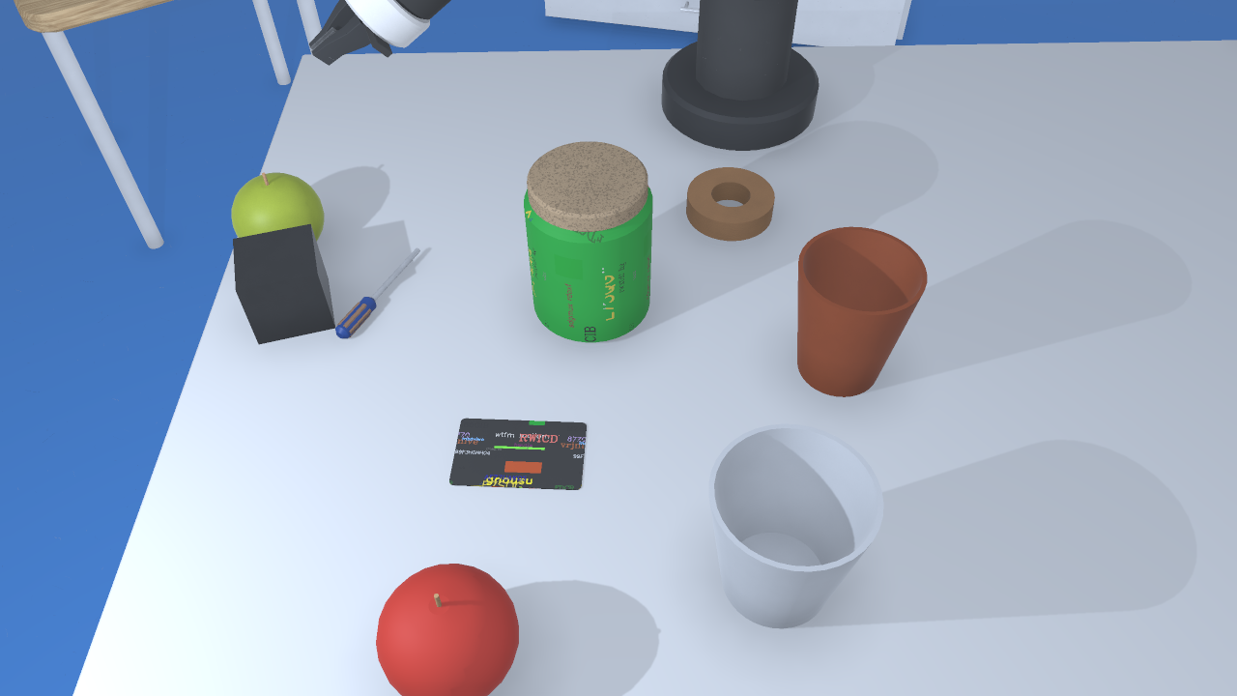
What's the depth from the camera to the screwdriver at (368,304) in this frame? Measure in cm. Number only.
71.4

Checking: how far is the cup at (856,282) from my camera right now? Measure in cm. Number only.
66.7

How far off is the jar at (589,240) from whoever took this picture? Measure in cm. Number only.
62.2

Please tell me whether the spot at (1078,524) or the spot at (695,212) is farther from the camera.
spot at (695,212)

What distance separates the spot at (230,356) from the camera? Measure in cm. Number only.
69.5

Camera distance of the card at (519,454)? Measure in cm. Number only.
63.5

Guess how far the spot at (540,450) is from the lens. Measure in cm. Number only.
63.7

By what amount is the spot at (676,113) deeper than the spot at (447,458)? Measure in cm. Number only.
22.4

